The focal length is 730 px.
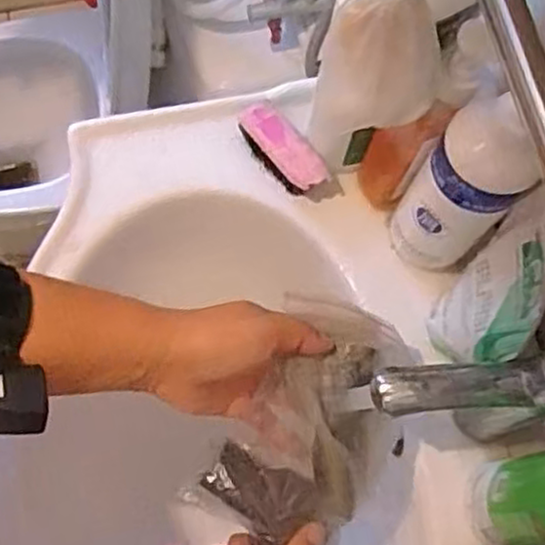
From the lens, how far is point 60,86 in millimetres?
1341

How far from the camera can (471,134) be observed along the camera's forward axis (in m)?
0.464

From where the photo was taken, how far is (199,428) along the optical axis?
0.545 m

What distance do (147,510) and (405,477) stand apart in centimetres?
20.1

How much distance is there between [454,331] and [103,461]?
27.7 cm

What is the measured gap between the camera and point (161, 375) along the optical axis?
1.453 ft

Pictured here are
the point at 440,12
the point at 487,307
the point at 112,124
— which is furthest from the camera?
the point at 112,124

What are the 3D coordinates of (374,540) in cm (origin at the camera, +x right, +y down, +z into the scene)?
(8.4, 22.5, 62.7)

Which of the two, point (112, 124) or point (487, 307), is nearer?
point (487, 307)

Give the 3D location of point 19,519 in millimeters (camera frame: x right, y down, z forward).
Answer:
(-189, 183, 535)

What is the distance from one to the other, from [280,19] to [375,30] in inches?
19.70

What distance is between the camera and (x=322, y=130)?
482 mm

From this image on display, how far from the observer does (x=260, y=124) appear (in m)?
0.616

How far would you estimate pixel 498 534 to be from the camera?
1.696 feet

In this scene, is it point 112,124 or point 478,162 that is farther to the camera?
point 112,124

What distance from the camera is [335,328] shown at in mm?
499

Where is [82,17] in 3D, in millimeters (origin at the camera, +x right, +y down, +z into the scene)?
(-331, -443, 1241)

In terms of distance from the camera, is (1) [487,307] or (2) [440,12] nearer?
(2) [440,12]

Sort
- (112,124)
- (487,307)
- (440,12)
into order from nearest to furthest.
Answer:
(440,12), (487,307), (112,124)

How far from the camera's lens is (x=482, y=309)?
0.521m

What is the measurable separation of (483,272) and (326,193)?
161 millimetres

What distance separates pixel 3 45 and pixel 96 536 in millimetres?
1005

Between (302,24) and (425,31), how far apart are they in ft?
1.566
